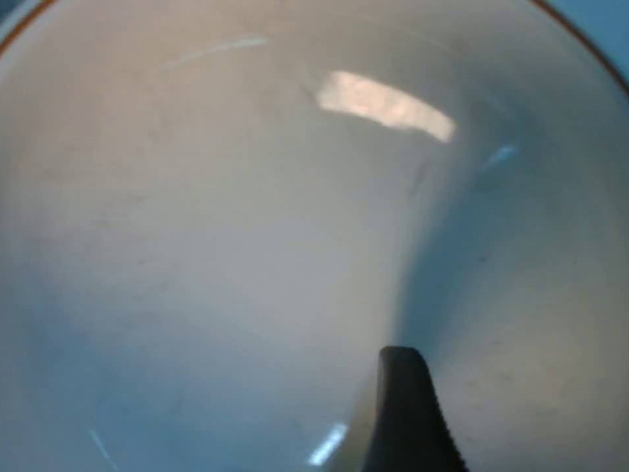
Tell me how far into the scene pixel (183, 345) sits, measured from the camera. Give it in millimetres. about 129 mm
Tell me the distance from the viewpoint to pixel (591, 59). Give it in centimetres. about 11.8 cm
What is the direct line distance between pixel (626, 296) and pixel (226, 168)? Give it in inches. about 3.5 in
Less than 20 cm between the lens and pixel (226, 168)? yep
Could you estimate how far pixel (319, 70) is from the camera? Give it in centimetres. about 12.1 cm
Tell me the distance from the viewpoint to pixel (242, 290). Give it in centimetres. about 12.7 cm
